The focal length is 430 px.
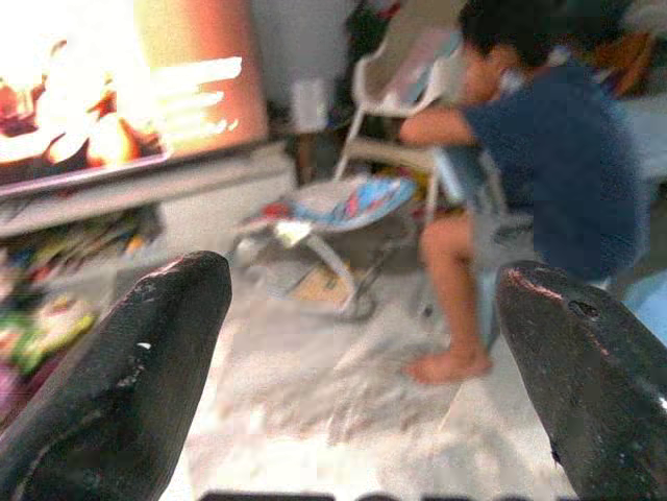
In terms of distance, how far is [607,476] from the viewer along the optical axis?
0.068m

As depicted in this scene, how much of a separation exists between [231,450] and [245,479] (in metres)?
0.083

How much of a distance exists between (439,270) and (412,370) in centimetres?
32.1

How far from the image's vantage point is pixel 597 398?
67 millimetres

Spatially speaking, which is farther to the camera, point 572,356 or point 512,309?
point 512,309

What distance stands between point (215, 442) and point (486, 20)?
1.117m

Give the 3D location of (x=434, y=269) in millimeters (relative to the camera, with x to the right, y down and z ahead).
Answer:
(233, 46, 1022)

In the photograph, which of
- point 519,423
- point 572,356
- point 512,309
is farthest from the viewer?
point 519,423

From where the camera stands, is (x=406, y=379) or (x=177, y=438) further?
(x=406, y=379)

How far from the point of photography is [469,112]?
33.96 inches

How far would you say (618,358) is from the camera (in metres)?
0.064

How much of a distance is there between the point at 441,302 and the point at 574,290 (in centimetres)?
99.8

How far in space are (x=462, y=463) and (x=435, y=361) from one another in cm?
25.4

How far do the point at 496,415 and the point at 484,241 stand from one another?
45.7 cm

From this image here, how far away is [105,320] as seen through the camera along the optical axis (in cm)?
6.9

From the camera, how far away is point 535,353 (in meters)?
0.085

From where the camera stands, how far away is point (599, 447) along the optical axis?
6.8cm

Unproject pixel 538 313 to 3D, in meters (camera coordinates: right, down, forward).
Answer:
(0.040, 0.012, 0.084)

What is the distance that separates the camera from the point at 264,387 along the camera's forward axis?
1149 mm

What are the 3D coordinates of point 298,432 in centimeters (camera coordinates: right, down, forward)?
(-9.4, 44.2, 103.2)

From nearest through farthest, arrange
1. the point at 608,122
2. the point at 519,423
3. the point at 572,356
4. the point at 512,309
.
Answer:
the point at 572,356
the point at 512,309
the point at 608,122
the point at 519,423

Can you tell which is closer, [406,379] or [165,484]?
[165,484]

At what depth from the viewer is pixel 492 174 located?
956 mm
